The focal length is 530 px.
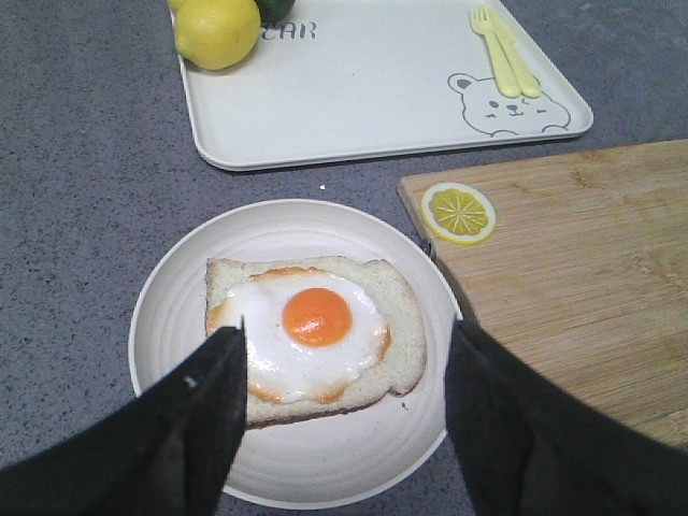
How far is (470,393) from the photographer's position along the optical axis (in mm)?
100

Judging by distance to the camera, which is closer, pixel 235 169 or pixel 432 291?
pixel 432 291

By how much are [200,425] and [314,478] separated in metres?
0.218

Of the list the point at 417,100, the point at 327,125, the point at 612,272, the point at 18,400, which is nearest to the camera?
the point at 18,400

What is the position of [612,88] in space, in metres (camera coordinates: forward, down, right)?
(0.571, -0.156, 0.287)

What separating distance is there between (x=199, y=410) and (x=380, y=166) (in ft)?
1.217

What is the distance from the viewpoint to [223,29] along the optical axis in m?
0.444

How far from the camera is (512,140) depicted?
479 mm

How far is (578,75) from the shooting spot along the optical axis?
57.7 cm

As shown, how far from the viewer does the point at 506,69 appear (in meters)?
0.545

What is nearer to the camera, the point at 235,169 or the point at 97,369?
the point at 97,369

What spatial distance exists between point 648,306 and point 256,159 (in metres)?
0.309

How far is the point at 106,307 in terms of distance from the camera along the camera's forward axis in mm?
330

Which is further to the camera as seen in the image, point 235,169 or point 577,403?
point 235,169

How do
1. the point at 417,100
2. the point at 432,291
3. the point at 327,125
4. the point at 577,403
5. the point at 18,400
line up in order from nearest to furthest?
the point at 577,403 < the point at 18,400 < the point at 432,291 < the point at 327,125 < the point at 417,100

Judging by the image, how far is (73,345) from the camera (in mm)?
312

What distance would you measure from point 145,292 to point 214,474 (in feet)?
0.773

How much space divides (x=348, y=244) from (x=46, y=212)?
0.210 meters

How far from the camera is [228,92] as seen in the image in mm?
466

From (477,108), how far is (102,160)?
13.20 inches

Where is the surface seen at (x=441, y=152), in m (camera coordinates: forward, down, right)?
(0.464, -0.072, 0.085)

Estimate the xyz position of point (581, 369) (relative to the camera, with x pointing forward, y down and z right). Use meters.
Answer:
(0.335, 0.085, 0.149)

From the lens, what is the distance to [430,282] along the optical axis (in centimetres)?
34.9
